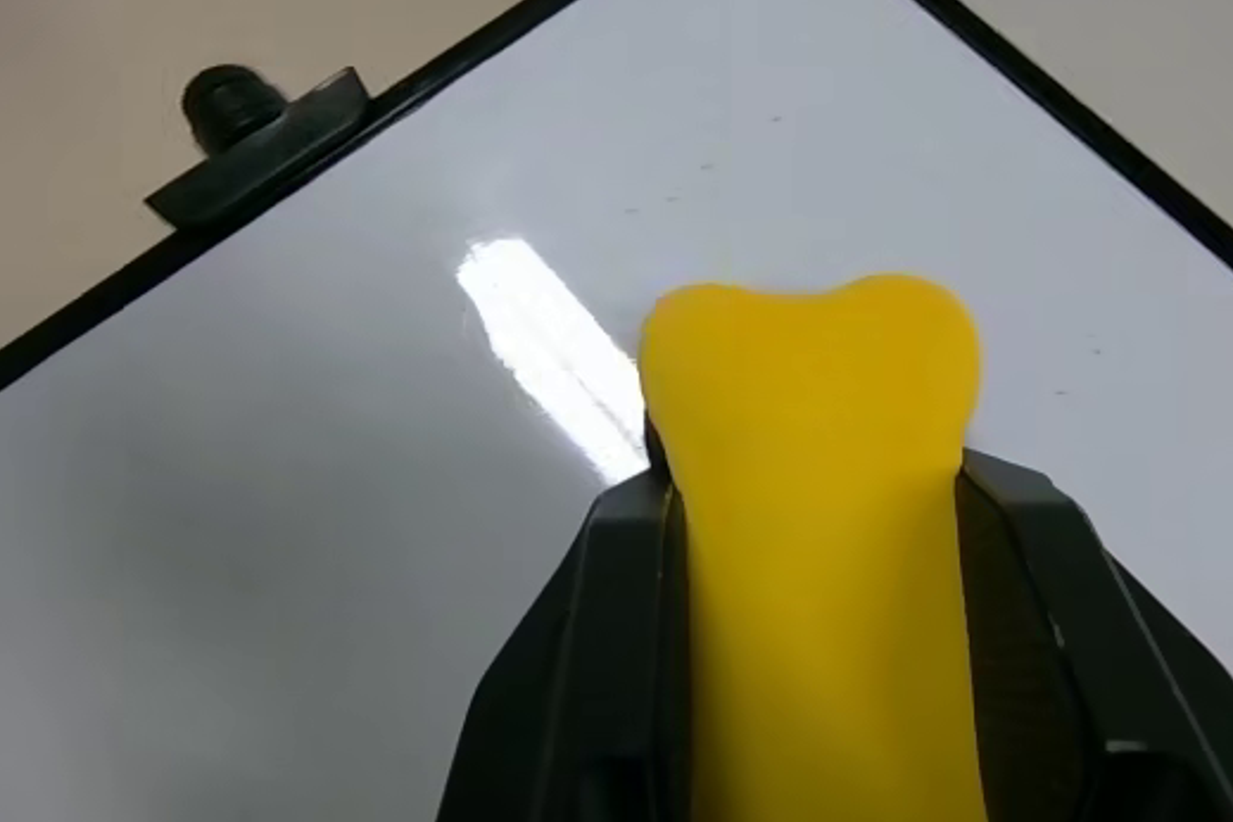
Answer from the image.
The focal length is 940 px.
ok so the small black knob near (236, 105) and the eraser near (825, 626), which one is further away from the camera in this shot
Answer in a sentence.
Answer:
Of the small black knob near (236, 105) and the eraser near (825, 626), the camera is farther from the small black knob.
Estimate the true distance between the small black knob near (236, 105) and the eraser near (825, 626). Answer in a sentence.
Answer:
The estimated distance from the eraser near (825, 626) to the small black knob near (236, 105) is 4 inches.
